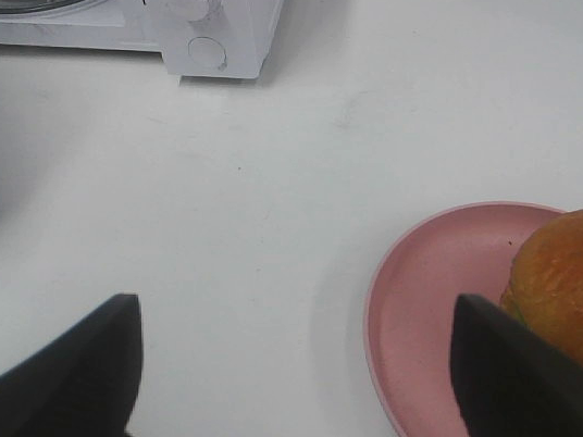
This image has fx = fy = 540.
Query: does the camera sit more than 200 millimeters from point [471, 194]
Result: yep
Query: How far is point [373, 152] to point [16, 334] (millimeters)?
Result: 306 millimeters
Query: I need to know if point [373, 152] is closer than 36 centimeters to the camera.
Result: nope
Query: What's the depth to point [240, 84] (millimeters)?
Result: 539 millimeters
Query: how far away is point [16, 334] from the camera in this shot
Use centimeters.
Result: 39.1 centimeters
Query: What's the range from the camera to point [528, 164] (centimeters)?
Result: 44.5 centimeters
